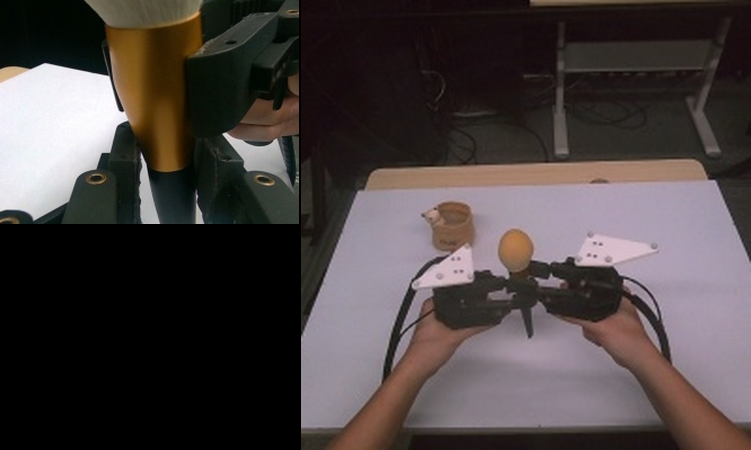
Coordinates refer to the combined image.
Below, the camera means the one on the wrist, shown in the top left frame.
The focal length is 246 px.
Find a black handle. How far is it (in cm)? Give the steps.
Position in the image: (175, 215)
Opposite edges: (157, 213), (194, 212)
Size in the image = √((194 - 157)² + (213 - 212)²) = 37 px
Physical size ≈ 1.5 cm
Depth = focal length · physical size / size in the image = 246 · 1.5 / 37 = 10.0 cm
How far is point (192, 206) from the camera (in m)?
0.096
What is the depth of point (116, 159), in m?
0.074
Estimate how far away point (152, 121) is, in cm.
8.1
